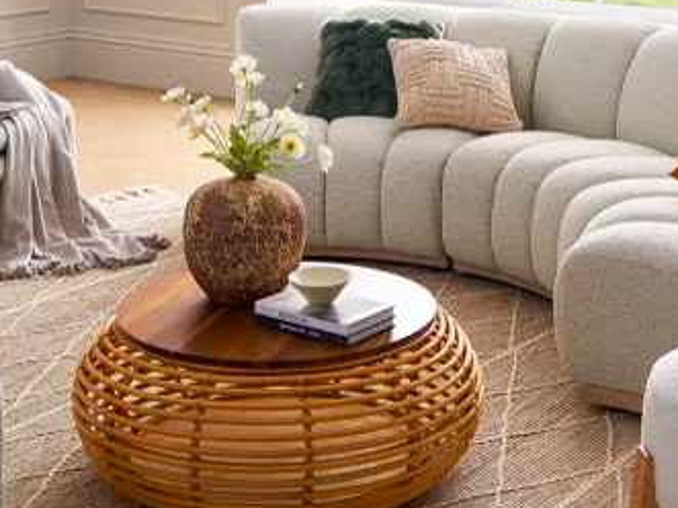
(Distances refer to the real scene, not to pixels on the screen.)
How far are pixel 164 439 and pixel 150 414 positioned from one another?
3.1 inches

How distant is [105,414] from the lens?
11.4ft

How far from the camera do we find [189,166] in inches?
282

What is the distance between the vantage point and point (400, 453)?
3.44 meters

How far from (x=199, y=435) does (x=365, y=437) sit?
345 mm

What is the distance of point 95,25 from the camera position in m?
9.43

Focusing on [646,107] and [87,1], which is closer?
[646,107]

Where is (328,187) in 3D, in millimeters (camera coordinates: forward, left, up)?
(5536, 34, 222)

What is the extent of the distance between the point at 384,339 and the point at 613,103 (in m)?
2.12

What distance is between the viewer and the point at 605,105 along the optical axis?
5.42 meters

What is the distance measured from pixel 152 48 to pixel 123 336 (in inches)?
224

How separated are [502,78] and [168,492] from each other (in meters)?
2.56

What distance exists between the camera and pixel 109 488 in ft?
12.3

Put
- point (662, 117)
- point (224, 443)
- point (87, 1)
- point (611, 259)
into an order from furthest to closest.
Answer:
point (87, 1) > point (662, 117) > point (611, 259) > point (224, 443)

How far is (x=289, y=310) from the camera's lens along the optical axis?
3641 millimetres

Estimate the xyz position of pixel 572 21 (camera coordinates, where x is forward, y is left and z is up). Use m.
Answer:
(5.64, -0.80, 0.79)

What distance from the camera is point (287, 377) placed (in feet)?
11.1

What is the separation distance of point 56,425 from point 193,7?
16.8 feet

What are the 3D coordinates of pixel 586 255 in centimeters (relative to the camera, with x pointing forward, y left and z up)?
(413, -62, 0)

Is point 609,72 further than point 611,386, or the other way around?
point 609,72

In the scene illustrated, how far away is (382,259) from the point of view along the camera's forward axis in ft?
18.5

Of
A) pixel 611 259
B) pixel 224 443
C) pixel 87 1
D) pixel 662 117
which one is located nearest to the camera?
pixel 224 443
